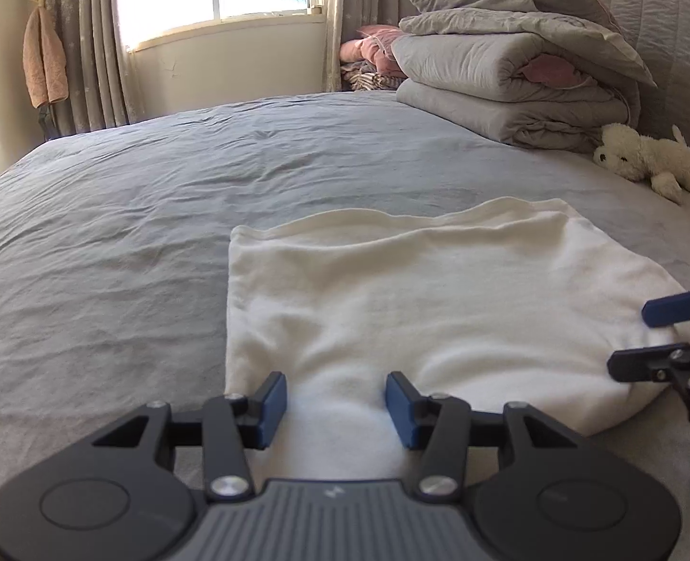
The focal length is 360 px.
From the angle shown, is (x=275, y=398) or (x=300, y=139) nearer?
(x=275, y=398)

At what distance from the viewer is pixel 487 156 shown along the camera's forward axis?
0.530 metres

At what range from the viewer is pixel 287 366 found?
16.2 centimetres

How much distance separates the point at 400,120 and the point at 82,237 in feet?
2.286

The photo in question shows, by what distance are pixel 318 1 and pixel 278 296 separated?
8.284 ft

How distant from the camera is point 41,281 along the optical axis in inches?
10.15

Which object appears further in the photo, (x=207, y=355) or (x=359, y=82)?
(x=359, y=82)

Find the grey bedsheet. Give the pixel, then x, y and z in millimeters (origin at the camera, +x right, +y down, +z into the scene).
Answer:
(123, 210), at (-278, -92, 382)

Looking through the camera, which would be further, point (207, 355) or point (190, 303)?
point (190, 303)

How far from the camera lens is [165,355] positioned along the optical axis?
19.1 centimetres

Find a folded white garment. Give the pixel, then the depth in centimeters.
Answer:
[433, 306], 20.5 centimeters

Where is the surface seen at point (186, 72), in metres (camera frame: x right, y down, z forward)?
(-1.029, -1.393, 1.900)

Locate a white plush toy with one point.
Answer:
(647,160)

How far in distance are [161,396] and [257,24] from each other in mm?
2466

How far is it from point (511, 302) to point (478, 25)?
2.650ft

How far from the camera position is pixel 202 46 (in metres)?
1.830

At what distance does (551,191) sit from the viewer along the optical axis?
1.382ft

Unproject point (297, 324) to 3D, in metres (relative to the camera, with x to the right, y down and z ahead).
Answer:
(-0.025, 0.023, 0.186)

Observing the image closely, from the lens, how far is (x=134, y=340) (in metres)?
0.201

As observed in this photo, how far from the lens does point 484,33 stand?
663 mm
